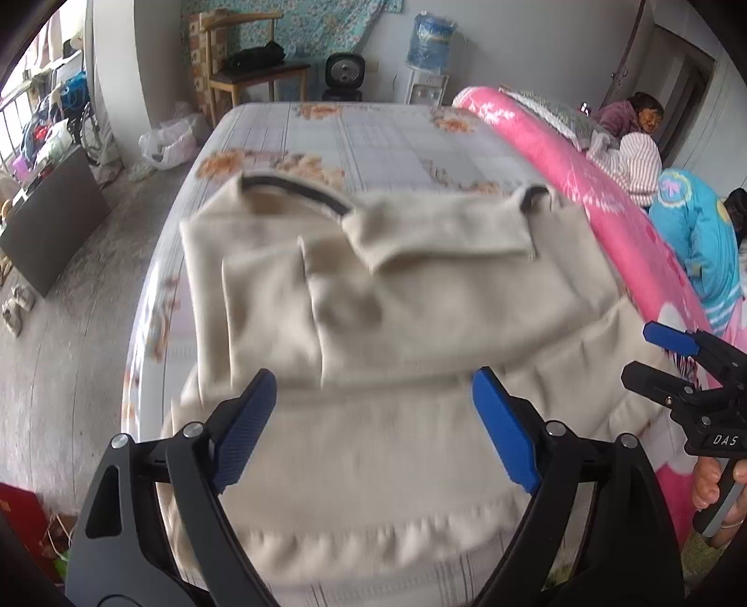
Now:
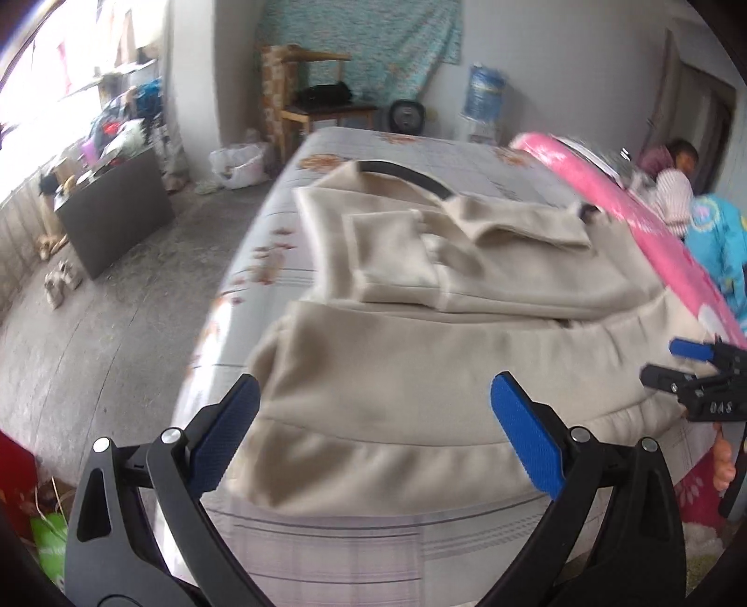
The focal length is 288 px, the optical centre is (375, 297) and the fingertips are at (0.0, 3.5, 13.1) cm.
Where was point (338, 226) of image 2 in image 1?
[218, 277]
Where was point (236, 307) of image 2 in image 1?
[136, 388]
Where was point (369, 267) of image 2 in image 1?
[243, 340]
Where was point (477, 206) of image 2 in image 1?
[383, 219]
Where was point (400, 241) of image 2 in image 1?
[280, 294]
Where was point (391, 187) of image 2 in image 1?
[284, 203]
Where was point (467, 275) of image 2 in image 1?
[358, 330]
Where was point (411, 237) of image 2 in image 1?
[292, 286]
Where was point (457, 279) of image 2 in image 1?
[341, 347]
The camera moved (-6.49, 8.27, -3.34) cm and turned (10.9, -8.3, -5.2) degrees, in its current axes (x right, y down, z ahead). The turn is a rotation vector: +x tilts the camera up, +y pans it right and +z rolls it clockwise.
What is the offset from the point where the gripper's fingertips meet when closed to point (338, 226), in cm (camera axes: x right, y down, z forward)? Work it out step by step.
Same point in image 1: (218, 277)
Lens distortion: large, but it mostly cancels out here
With the camera's turn undone = (218, 277) rotated by (-10.9, 8.3, 5.2) degrees = (268, 320)
Disparity in y = 320 - 226 = 94 px
Pixels from centre = 320 - 297 = 23 px
Depth = (focal length · move down - pixels from centre · move ahead) / disparity = (288 · 8.27 - 23 · (-3.34)) / 94 = (2381.76 - (-76.82)) / 94 = 2458.58 / 94 = 26.2 cm
Right of the camera = (x - centre x) · depth / focal length = (338 - 375) · 26.2 / 288 = -3.4 cm
Down from the camera = (y - centre y) · depth / focal length = (226 - 297) · 26.2 / 288 = -6.5 cm
Offset = (right, down, depth) - fingertips = (-3.4, -6.5, 26.2) - (0.0, 3.5, 13.1) = (-3.4, -10.0, 13.1) cm
Between the fingers? no
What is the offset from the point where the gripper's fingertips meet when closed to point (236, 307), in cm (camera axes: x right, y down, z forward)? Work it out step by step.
Same point in image 1: (136, 388)
Lens distortion: too large to triangulate
Depth ≈ 21.3 cm
Right of the camera ≈ -11.2 cm
Down from the camera ≈ 0.8 cm
Offset = (right, down, depth) - fingertips = (-11.2, 0.8, 21.3) - (0.0, 3.5, 13.1) = (-11.2, -2.7, 8.2) cm
Between the fingers? no
